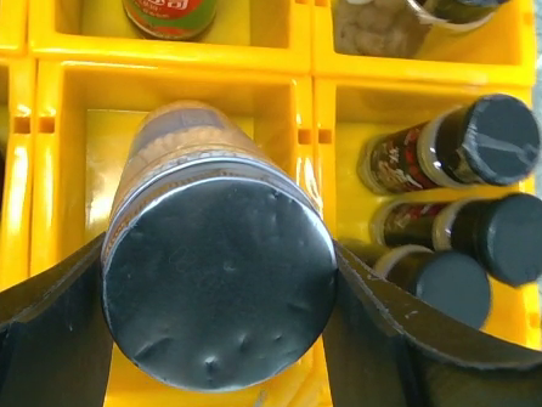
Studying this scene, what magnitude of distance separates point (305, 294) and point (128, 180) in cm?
5.7

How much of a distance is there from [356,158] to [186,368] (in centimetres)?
21.9

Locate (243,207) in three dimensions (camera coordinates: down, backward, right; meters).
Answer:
(0.001, -0.105, -0.006)

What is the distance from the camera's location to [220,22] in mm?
283

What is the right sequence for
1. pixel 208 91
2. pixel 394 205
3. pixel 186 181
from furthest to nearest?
pixel 394 205 → pixel 208 91 → pixel 186 181

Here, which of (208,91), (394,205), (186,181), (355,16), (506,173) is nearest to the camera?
(186,181)

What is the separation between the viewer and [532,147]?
0.697ft

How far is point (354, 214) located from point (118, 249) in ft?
0.727

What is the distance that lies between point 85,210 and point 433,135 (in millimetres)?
189

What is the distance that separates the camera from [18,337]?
7.5cm

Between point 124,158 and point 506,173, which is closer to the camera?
point 506,173

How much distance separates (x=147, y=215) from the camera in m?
0.101

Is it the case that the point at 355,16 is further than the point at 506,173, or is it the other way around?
the point at 355,16

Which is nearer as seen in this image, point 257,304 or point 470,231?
point 257,304

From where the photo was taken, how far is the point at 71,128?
8.47 inches

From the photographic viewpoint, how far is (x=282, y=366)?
11.9cm

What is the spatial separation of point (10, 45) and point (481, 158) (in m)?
0.199

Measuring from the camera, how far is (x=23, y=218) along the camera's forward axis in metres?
0.185

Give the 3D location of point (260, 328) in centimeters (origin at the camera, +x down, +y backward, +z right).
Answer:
(3.0, -11.3, -0.3)

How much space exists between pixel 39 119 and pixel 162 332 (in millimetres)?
123

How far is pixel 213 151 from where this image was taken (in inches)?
4.70

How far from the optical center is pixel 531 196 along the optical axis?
214mm

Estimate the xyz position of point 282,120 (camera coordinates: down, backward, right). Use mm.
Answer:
(-40, -229, 5)
